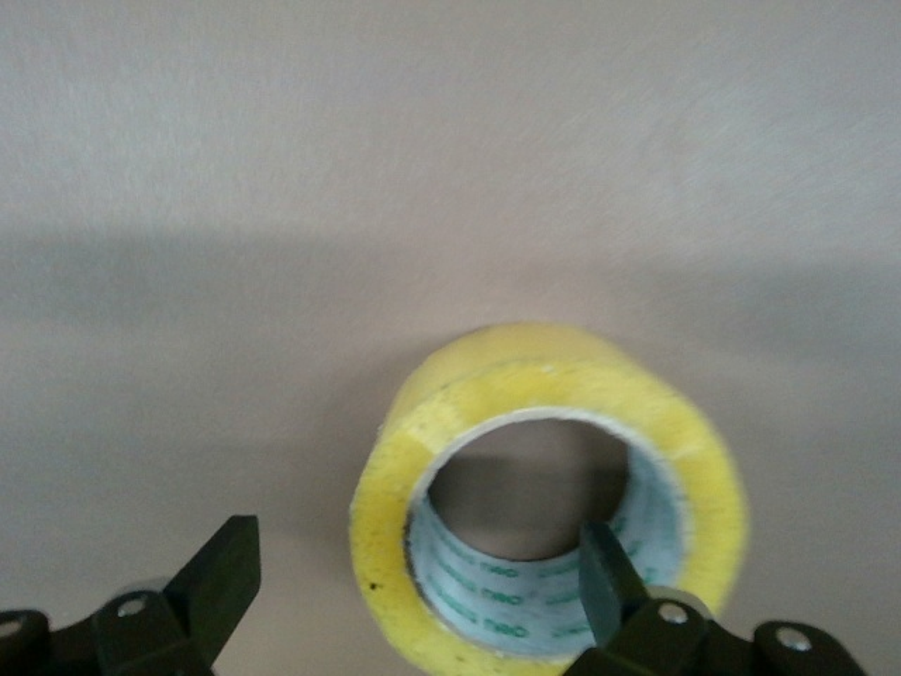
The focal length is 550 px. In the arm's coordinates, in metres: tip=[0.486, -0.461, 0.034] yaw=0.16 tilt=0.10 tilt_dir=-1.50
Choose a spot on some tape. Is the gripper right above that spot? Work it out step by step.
Tape: at (563, 369)
Where the gripper would land: (420, 550)
Gap right in the image: about 0.039 m
Gap up in the image: about 0.059 m
Image right, in the arm's axes = (cos(yaw), sin(yaw)) = (cos(0.16), sin(0.16)) = (0.987, 0.159)
Image up, in the arm's axes = (-sin(yaw), cos(yaw)) = (-0.159, 0.987)
Move = gap right * image right + gap up * image up = 0.039 * (0.987, 0.159) + 0.059 * (-0.159, 0.987) = (0.029, 0.064) m
Target = tip + move = (0.486, -0.461) + (0.029, 0.064) = (0.515, -0.397) m
Distance to move = sqrt(0.029^2 + 0.064^2) = 0.070 m
Lined up (within 0.02 m)? 0.070 >= 0.02, so no
